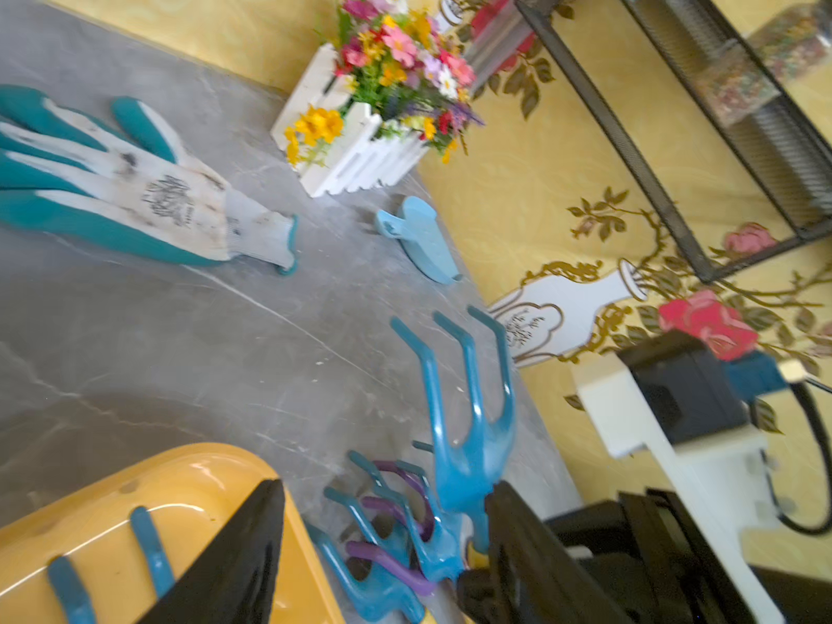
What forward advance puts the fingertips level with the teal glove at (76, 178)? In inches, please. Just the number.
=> 6.9
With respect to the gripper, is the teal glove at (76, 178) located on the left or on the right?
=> left
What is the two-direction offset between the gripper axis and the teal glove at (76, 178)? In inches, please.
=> 7.8 left and 2.1 up
